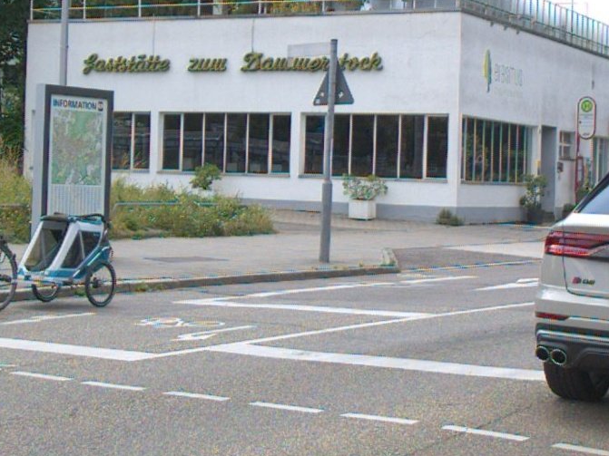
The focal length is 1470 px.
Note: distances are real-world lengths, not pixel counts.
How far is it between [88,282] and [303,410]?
701 cm

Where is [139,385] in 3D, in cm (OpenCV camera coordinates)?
(-114, 103, 1007)

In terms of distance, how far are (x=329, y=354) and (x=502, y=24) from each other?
2734 cm

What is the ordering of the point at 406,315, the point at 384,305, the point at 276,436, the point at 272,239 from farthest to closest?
the point at 272,239 → the point at 384,305 → the point at 406,315 → the point at 276,436

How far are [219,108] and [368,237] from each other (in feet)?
29.4

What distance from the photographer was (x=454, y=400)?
9586mm

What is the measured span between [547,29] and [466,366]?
31860 millimetres

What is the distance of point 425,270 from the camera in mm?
23826

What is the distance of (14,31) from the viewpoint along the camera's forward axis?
41211 mm

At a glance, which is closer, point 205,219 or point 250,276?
point 250,276

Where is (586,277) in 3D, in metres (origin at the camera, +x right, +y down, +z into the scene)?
(1.63, 0.28, 8.60)

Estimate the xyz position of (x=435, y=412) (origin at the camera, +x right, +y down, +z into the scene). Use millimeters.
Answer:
(803, 1081, 9110)

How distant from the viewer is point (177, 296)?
17.6 meters

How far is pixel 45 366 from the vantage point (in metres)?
11.0

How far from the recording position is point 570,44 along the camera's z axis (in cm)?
4367

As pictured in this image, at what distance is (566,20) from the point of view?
43639 mm

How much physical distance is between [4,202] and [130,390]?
52.2ft

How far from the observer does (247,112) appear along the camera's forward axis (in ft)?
125

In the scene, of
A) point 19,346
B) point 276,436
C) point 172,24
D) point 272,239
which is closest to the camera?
point 276,436

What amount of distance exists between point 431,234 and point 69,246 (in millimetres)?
17937

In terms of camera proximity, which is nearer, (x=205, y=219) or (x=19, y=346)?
(x=19, y=346)

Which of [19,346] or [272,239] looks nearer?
[19,346]

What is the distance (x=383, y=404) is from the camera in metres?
9.39
